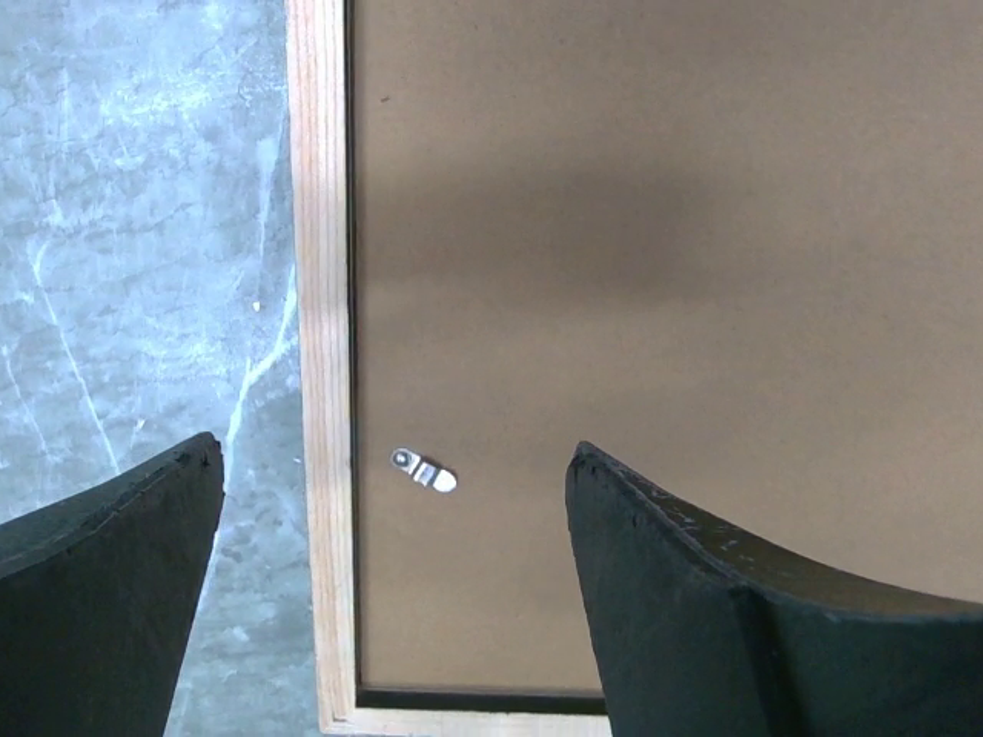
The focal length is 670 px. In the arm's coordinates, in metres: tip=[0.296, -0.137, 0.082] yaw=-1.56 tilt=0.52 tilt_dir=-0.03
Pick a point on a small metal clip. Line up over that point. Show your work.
Small metal clip: pixel (417, 467)
Spot straight below the gripper: (400, 346)
Error right in the picture ~ 0.006 m
Error up in the picture ~ -0.042 m
Picture right, in the arm's axes = (cos(yaw), sin(yaw)) = (cos(-1.56), sin(-1.56)) = (0.011, -1.000)
Picture up, in the arm's axes = (-sin(yaw), cos(yaw)) = (1.000, 0.011)
Move = error right * picture right + error up * picture up = 0.006 * (0.011, -1.000) + (-0.042) * (1.000, 0.011) = (-0.042, -0.006) m
Goal = tip + move = (0.296, -0.137) + (-0.042, -0.006) = (0.254, -0.143) m
Distance to move = sqrt((-0.042)**2 + (-0.006)**2) = 0.042 m
Lined up to begin with (within 0.02 m)? 0.042 >= 0.02, so no
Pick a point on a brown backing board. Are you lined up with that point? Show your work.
Brown backing board: pixel (714, 215)
Spot straight below the gripper: (400, 346)
Error right in the picture ~ 0.094 m
Error up in the picture ~ 0.043 m
Picture right, in the arm's axes = (cos(yaw), sin(yaw)) = (cos(-1.56), sin(-1.56)) = (0.011, -1.000)
Picture up, in the arm's axes = (-sin(yaw), cos(yaw)) = (1.000, 0.011)
Move = error right * picture right + error up * picture up = 0.094 * (0.011, -1.000) + 0.043 * (1.000, 0.011) = (0.044, -0.094) m
Goal = tip + move = (0.296, -0.137) + (0.044, -0.094) = (0.340, -0.231) m
Distance to move = sqrt(0.044**2 + (-0.094)**2) = 0.104 m
Lined up (within 0.02 m)? 0.104 >= 0.02, so no
